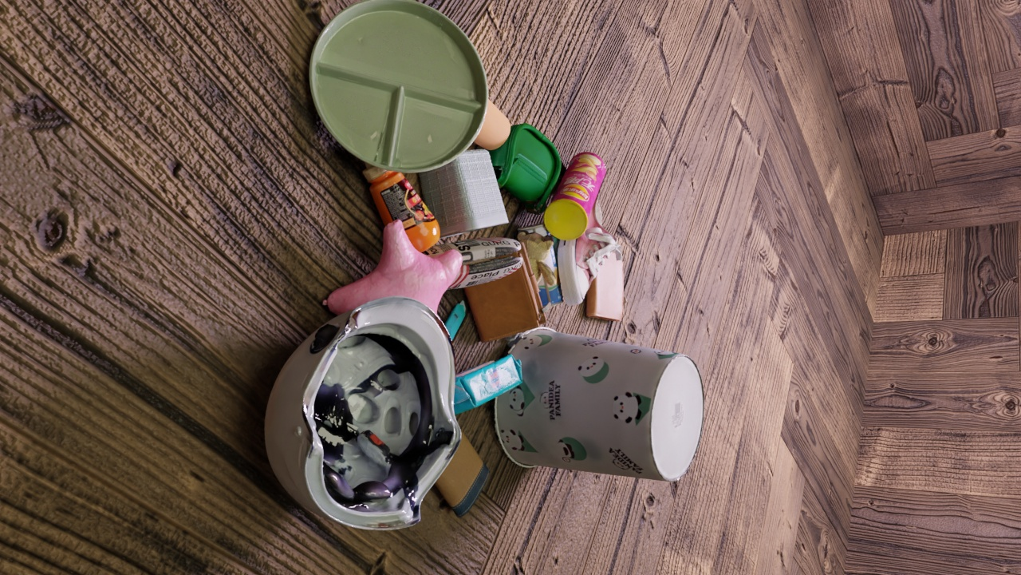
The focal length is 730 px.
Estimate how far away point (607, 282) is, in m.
1.368
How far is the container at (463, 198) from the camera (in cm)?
104.3
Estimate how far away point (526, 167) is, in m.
1.140
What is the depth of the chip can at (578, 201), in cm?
124.5
